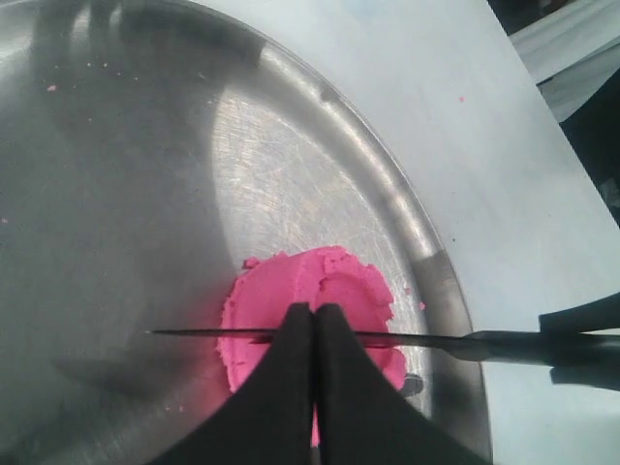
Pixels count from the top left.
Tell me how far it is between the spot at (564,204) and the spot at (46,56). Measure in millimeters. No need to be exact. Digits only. 508
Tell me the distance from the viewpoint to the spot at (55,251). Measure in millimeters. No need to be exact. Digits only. 139
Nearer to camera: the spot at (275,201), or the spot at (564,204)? spot at (275,201)
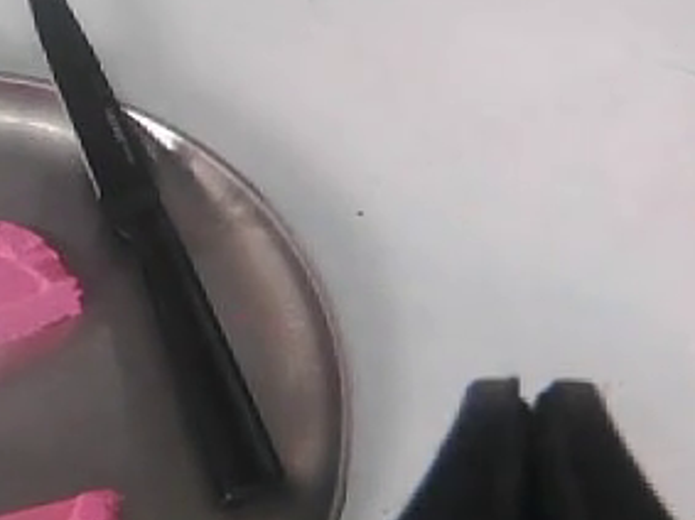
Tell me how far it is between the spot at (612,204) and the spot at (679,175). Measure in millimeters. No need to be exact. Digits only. 41
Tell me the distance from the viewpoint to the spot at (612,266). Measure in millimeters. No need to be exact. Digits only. 512
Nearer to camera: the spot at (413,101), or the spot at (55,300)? spot at (55,300)
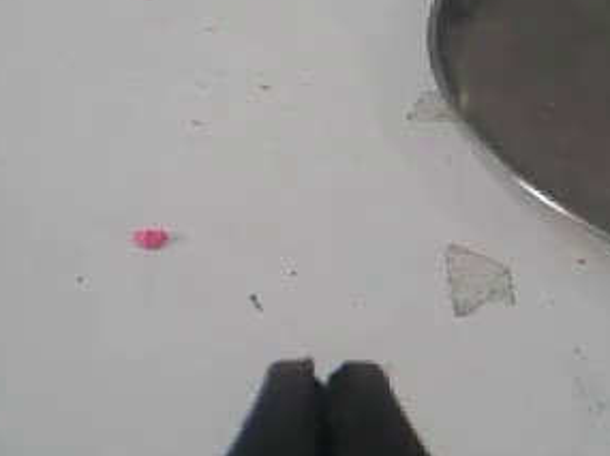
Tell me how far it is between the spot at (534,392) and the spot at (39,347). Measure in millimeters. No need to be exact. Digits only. 143
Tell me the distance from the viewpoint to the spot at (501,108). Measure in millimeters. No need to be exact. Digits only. 409
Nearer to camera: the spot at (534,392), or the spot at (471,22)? spot at (534,392)
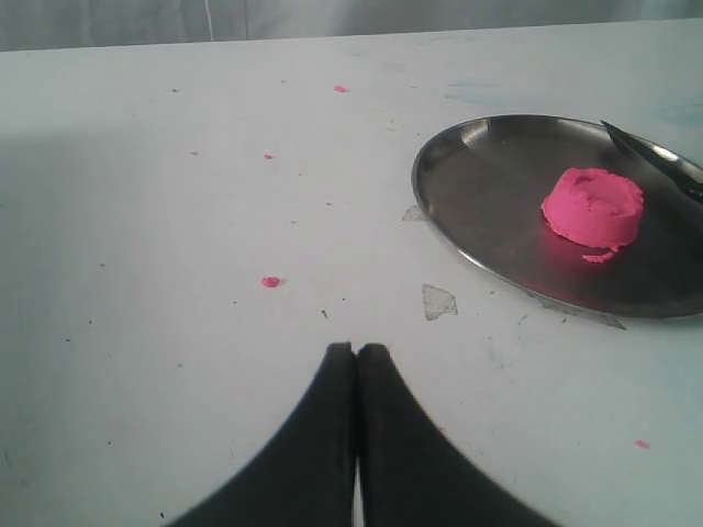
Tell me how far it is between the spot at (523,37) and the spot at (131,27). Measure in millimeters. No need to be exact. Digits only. 522
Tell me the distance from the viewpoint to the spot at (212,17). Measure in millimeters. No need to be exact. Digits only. 687
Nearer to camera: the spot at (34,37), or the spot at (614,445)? spot at (614,445)
